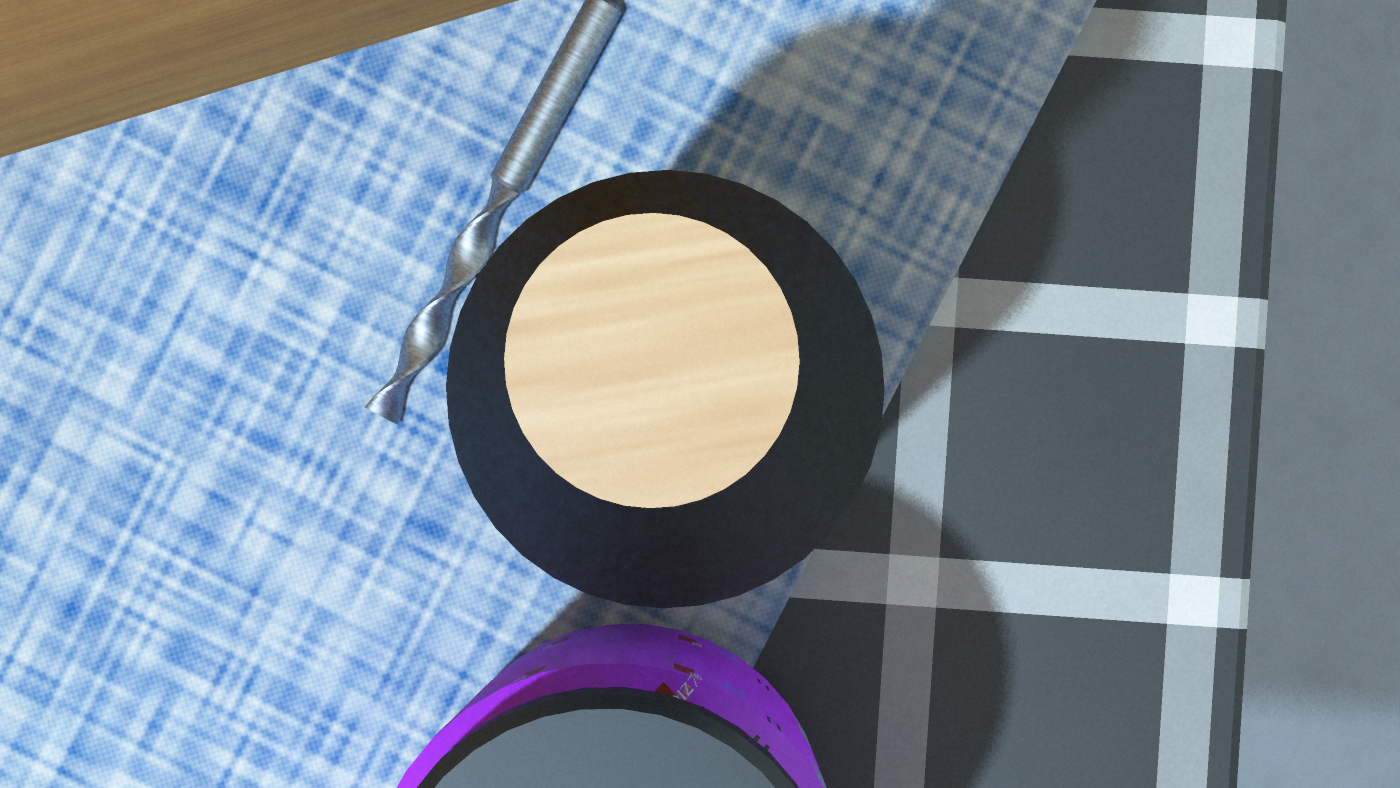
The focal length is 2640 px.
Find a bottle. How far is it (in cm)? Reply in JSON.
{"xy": [665, 389], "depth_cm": 26.8}
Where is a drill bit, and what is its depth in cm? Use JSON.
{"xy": [502, 193], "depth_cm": 49.4}
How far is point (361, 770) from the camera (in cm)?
49.7
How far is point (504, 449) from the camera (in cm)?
33.9
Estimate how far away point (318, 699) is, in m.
0.50
